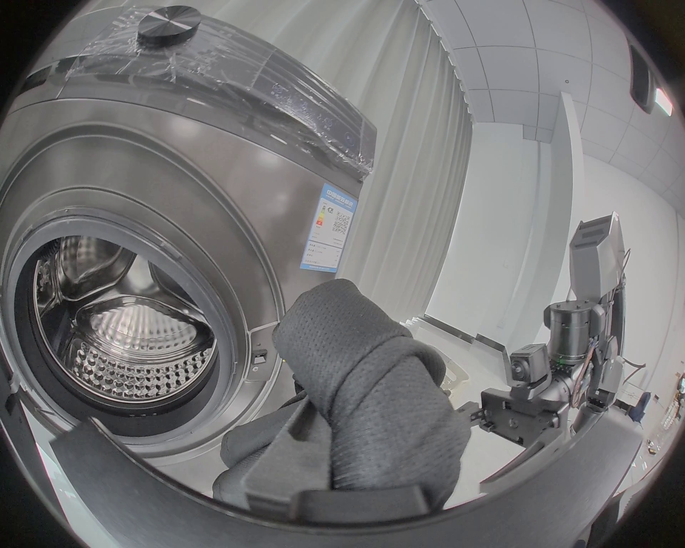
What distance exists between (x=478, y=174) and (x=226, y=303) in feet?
8.898

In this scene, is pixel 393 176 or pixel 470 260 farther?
pixel 470 260

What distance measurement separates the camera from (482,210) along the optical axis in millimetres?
1800

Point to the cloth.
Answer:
(371,386)

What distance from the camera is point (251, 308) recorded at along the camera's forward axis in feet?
0.675

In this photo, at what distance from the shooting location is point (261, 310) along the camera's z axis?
215mm

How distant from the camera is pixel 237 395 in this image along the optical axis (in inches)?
8.79

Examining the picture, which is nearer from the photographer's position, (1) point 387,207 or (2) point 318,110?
(2) point 318,110

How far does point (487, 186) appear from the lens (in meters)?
1.723

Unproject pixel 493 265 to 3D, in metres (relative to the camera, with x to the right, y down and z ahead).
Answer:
(1.731, -0.087, 1.754)

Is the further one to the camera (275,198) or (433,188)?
(433,188)

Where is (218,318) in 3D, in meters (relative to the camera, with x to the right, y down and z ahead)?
(-0.135, 0.049, 0.177)

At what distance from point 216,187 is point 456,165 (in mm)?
2177

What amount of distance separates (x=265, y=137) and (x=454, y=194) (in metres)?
2.192

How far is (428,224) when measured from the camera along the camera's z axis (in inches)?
57.44

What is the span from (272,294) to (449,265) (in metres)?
2.368

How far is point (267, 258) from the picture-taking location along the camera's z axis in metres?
0.195

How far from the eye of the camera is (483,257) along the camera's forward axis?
1820 mm
